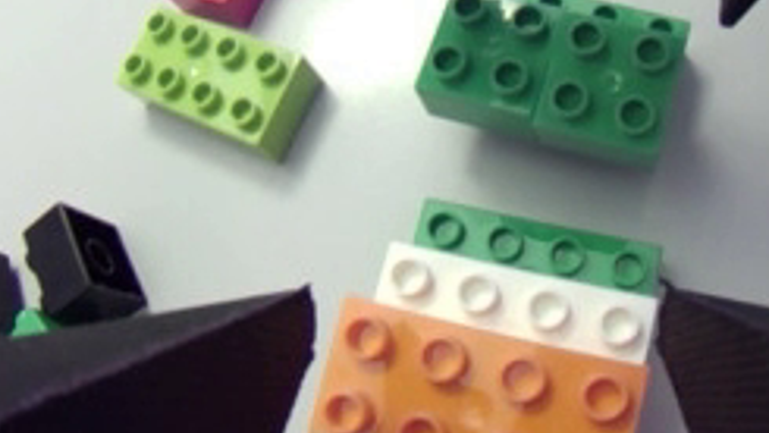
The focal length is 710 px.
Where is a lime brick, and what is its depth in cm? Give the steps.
Pixel: (218, 76)
Edges: (198, 124), (241, 30)
Span in pixels = sqrt((241 - 198)^2 + (124 - 30)^2) = 103 px
Physical span: about 3.2 cm
Depth = focal length * physical span / span in pixels = 710 * 3.2 / 103 = 22.1 cm
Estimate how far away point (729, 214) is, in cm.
19.1
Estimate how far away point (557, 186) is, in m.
0.20
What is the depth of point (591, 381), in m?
0.12
